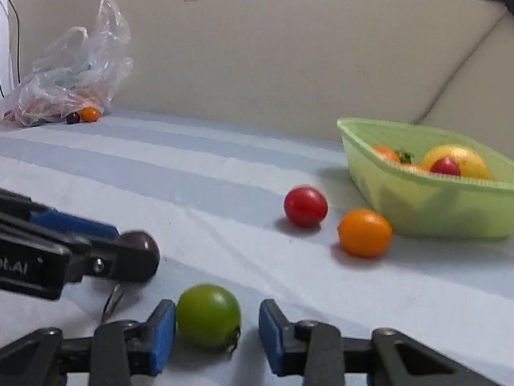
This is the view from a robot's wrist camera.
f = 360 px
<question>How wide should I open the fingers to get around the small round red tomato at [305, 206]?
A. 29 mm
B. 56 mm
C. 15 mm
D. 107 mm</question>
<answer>A. 29 mm</answer>
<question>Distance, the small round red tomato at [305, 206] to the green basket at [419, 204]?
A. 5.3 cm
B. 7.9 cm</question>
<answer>B. 7.9 cm</answer>
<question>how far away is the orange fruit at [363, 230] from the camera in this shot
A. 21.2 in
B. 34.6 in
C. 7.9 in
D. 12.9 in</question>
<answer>C. 7.9 in</answer>
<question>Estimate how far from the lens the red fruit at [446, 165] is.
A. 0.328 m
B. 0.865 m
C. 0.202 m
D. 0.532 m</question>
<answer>C. 0.202 m</answer>
